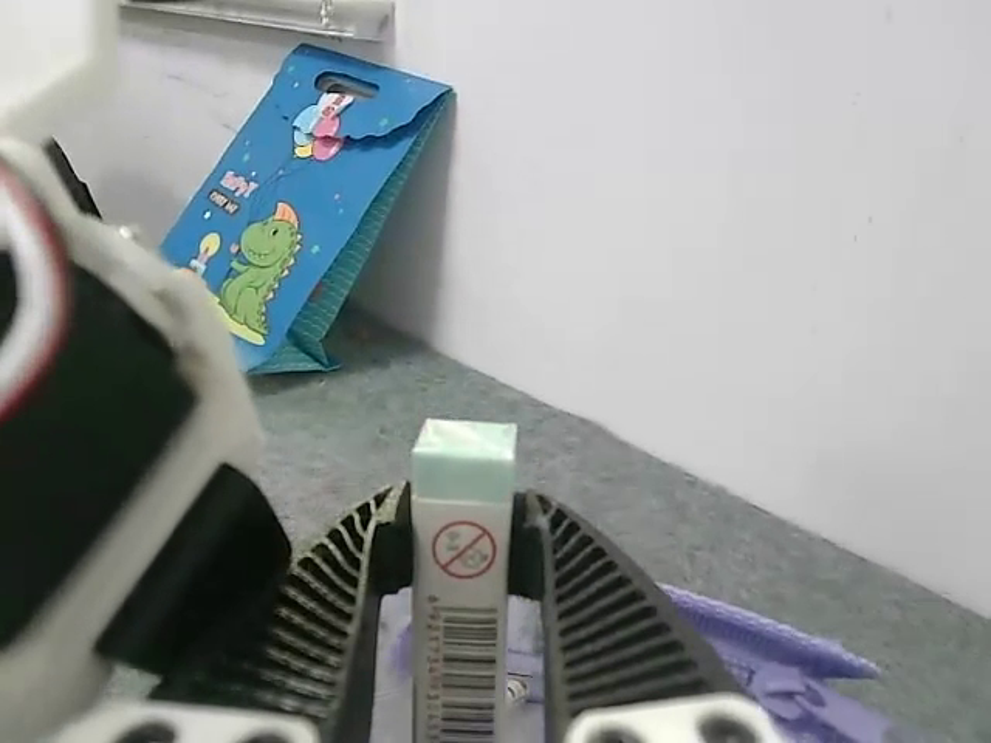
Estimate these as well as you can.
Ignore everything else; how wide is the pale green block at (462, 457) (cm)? 1.7
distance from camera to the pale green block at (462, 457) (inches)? 4.7
